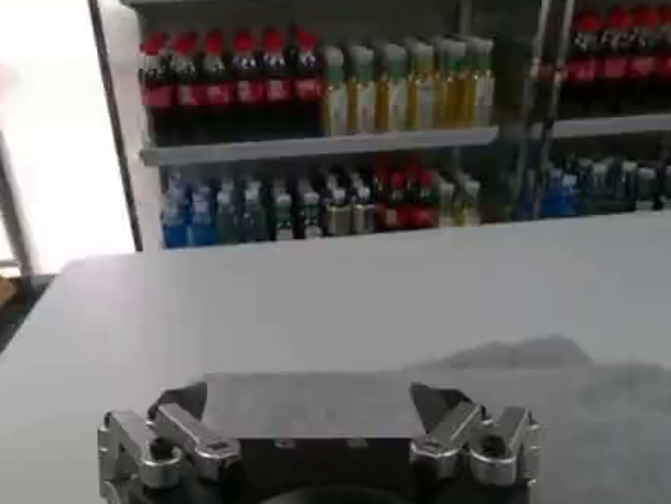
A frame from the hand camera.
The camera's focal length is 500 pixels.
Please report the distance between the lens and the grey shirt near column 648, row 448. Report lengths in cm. Around 28.1 centimetres.
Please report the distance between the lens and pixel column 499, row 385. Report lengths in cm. Around 32.6 centimetres.
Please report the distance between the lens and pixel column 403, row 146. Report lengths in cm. Around 129.2 centimetres.
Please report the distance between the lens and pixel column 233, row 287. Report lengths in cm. Around 44.1 centimetres.
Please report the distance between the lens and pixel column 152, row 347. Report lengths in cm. Around 35.7 centimetres.
